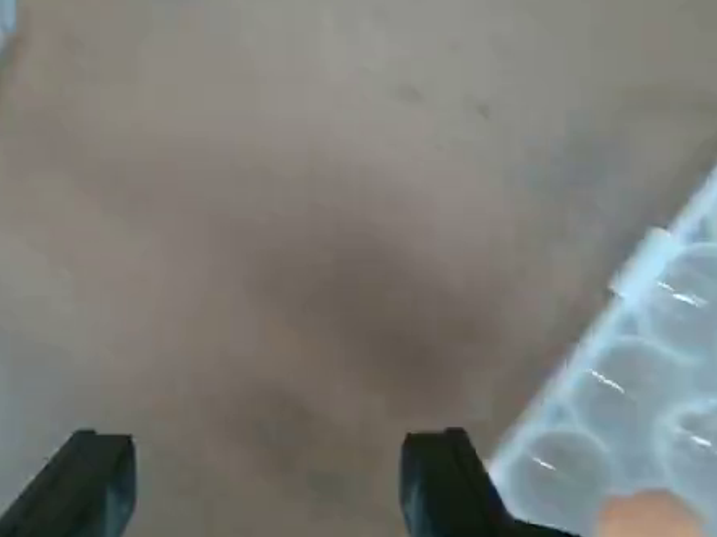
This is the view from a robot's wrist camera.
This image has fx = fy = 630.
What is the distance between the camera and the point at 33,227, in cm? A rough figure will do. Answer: approximately 30 cm
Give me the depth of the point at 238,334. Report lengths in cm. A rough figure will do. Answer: approximately 30 cm
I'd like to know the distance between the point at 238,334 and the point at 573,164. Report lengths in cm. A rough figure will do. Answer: approximately 17 cm
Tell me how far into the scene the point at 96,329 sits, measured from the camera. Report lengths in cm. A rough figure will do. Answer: approximately 31 cm
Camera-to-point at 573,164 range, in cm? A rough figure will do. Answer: approximately 28 cm
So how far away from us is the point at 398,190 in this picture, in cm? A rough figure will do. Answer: approximately 29 cm
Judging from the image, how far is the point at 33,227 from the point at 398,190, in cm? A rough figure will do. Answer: approximately 18 cm
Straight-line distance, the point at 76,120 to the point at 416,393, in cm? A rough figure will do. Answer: approximately 21 cm
